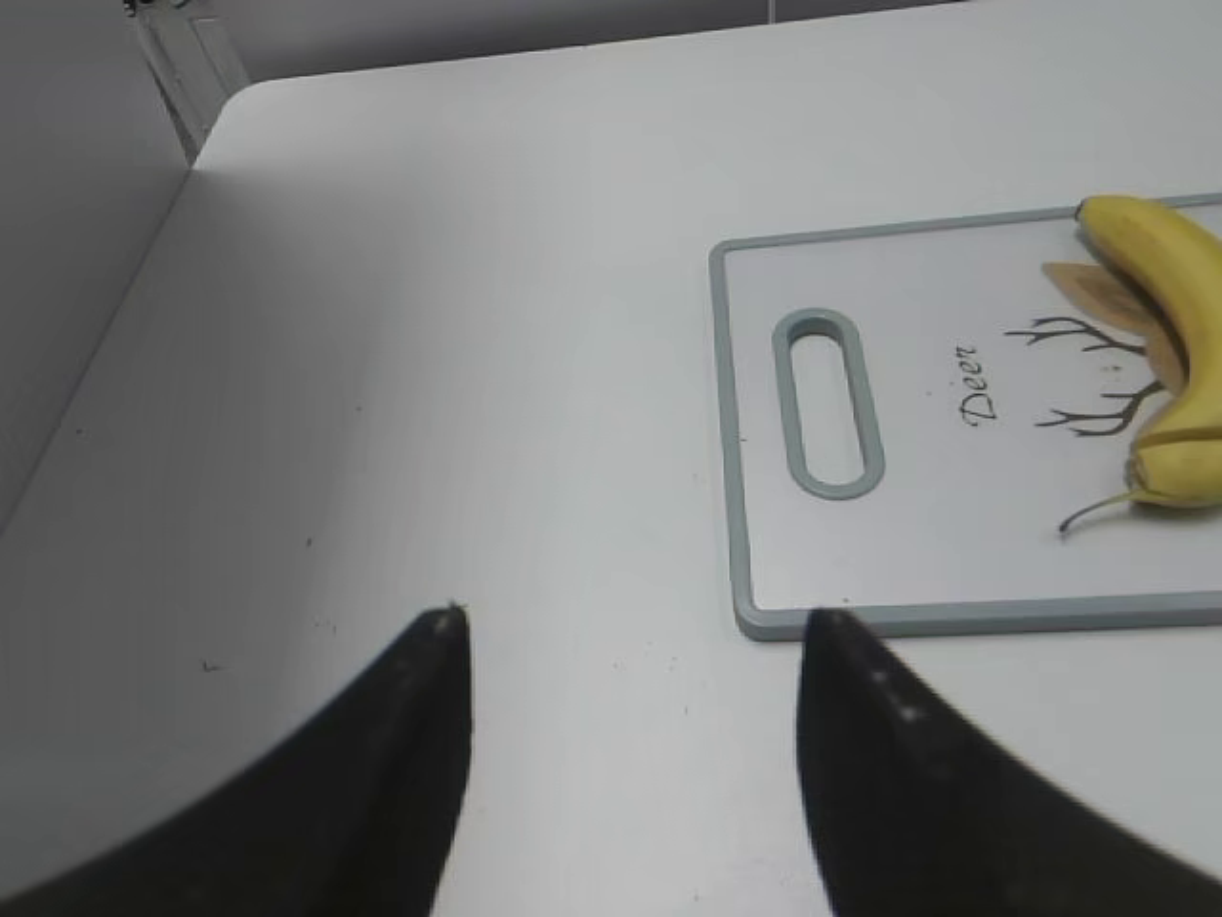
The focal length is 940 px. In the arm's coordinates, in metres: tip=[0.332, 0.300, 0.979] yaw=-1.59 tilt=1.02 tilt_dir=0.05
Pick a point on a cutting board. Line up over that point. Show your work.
Cutting board: at (927, 405)
Where the gripper would land: below the image
Gap right in the image ≈ 0.112 m
Gap up in the image ≈ 0.208 m
Image right, in the arm's axes = (cos(yaw), sin(yaw)) = (cos(-1.59), sin(-1.59)) = (-0.019, -1.000)
Image up, in the arm's axes = (-sin(yaw), cos(yaw)) = (1.000, -0.019)
Move = gap right * image right + gap up * image up = 0.112 * (-0.019, -1.000) + 0.208 * (1.000, -0.019) = (0.206, -0.116) m
New position = tip + move = (0.332, 0.300) + (0.206, -0.116) = (0.538, 0.184) m
Distance to move = sqrt(0.206^2 + (-0.116)^2) = 0.236 m
Lined up before the move (within 0.02 m)? 0.236 >= 0.02, so no
